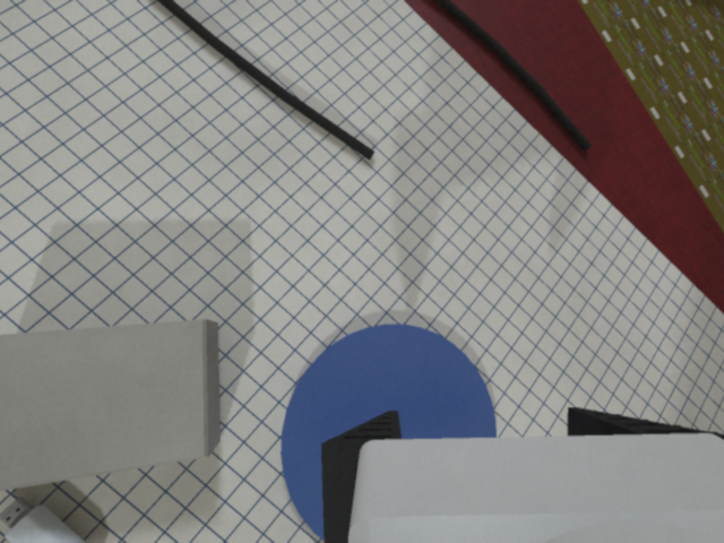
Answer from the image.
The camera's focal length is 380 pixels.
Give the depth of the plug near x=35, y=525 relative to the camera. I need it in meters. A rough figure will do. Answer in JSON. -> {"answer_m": 0.15}
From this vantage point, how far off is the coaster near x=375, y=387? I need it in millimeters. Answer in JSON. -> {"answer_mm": 178}
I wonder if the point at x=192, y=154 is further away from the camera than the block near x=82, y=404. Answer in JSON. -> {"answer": true}
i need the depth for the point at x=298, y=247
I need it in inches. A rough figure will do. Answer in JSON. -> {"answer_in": 7}
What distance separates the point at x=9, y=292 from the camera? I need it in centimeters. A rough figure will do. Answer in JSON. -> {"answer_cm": 17}
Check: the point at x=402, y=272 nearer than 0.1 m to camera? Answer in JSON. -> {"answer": false}
